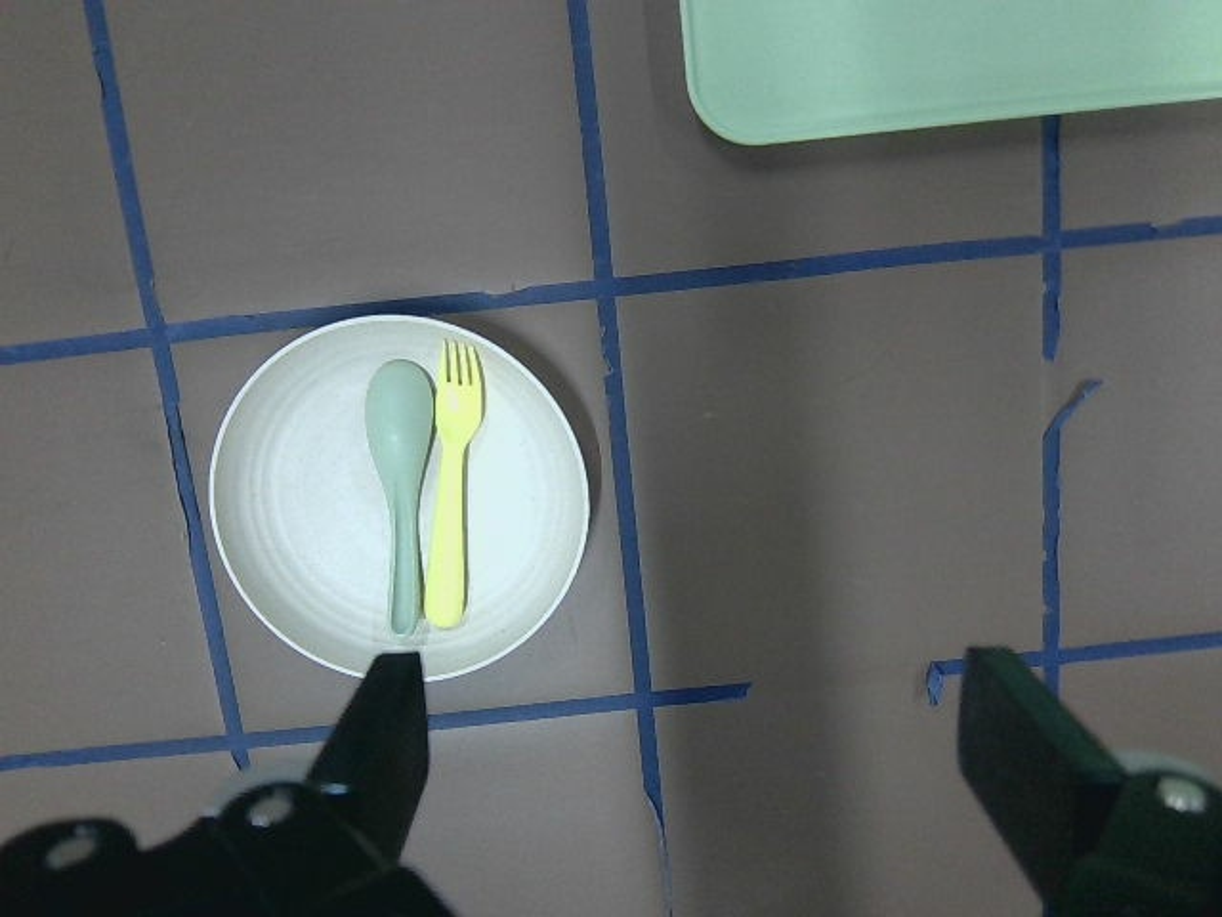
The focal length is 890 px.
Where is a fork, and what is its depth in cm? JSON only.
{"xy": [461, 377], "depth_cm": 48.2}
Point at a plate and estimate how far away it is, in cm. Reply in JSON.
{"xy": [294, 488], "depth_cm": 49.9}
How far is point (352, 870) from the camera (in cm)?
8.3
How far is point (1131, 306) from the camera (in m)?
0.490
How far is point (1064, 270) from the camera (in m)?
0.486
